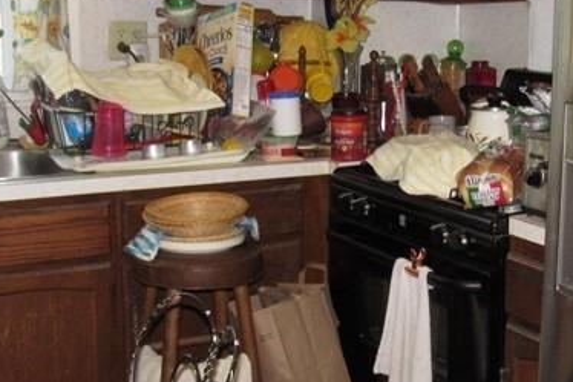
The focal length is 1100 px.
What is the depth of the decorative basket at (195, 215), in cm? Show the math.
Edge pixels: (142, 218), (248, 212)
Real span ≈ 25.3 cm
Apparent span = √((248 - 142)² + (218 - 212)²) = 106 px
Distance from the camera = focal length · real span / apparent span = 1100 · 25.3 / 106 = 262.5 cm
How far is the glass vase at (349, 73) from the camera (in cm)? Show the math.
Edge pixels: (358, 46), (355, 94)
Real span ≈ 15.7 cm
Apparent span = √((358 - 355)² + (94 - 46)²) = 48 px
Distance from the camera = focal length · real span / apparent span = 1100 · 15.7 / 48 = 359.8 cm
